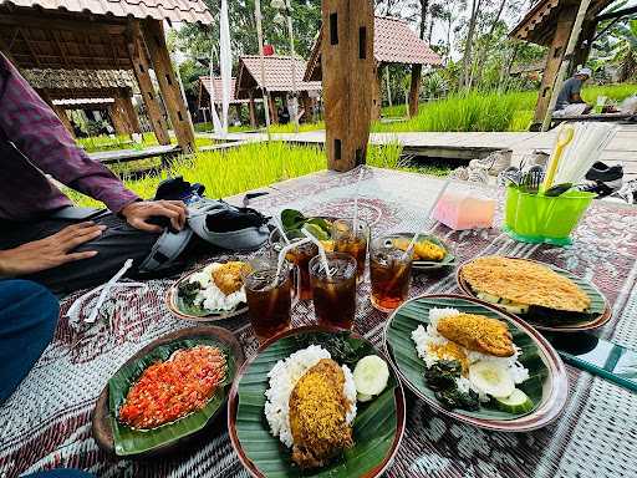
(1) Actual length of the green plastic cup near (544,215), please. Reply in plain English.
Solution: Somewhere around 17.2cm.
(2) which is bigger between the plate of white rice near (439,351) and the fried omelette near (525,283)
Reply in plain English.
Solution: It'd be the plate of white rice.
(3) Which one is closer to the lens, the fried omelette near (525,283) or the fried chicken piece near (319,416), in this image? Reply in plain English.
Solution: The fried chicken piece is the nearer one.
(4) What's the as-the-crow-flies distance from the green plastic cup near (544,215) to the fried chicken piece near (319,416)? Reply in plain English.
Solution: Around 62.2cm, point to point.
